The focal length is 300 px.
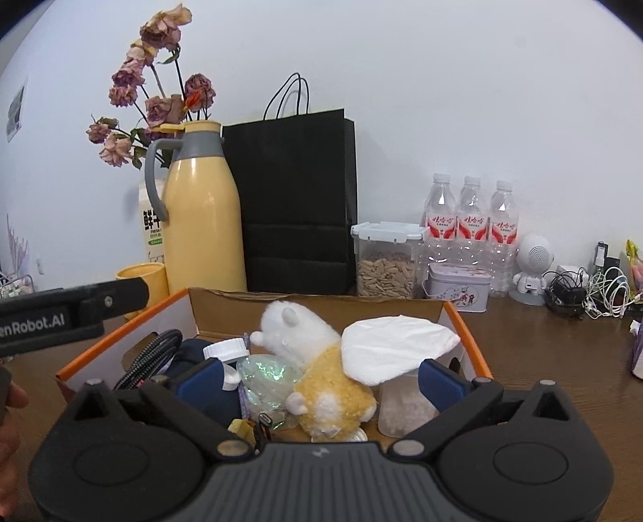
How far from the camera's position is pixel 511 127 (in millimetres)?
443

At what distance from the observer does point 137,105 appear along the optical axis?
2.001ft

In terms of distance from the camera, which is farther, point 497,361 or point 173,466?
point 497,361

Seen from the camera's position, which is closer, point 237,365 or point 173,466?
point 173,466

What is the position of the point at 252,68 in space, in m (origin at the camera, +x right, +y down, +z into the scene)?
(-0.159, -0.505, 0.531)

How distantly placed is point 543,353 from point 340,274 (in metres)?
0.35

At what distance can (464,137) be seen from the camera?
48.1 centimetres

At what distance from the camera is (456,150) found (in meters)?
0.50

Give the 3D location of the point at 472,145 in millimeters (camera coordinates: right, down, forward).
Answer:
(292, -283, 483)

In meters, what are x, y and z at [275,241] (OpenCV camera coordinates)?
(-0.086, -0.088, 0.539)

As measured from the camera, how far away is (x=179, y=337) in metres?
0.24

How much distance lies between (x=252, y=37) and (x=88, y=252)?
3.043ft

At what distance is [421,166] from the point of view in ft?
1.73

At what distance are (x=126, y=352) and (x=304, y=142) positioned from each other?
0.42 m

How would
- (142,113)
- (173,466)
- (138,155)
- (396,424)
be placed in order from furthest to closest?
(142,113) → (138,155) → (396,424) → (173,466)

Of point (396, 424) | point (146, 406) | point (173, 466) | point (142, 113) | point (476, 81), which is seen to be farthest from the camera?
point (142, 113)

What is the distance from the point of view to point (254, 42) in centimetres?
50.5

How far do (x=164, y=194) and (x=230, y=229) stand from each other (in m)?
0.12

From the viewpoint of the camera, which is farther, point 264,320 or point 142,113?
point 142,113

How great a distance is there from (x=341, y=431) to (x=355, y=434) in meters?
0.01

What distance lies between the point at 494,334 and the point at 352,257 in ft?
0.90

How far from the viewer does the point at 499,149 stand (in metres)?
0.47

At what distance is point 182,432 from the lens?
0.06 metres
